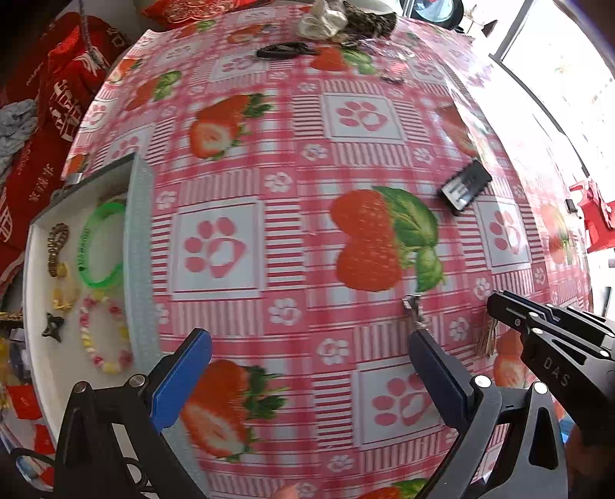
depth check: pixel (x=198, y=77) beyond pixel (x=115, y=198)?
Yep.
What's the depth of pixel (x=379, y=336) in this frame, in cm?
Around 14.9 centimetres.
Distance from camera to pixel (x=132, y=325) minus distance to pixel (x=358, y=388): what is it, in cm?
Around -2.7 centimetres.
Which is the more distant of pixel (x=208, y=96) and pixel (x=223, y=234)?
Pixel (x=208, y=96).
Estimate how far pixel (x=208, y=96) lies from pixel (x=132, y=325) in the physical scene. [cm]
Around 23.7 centimetres.
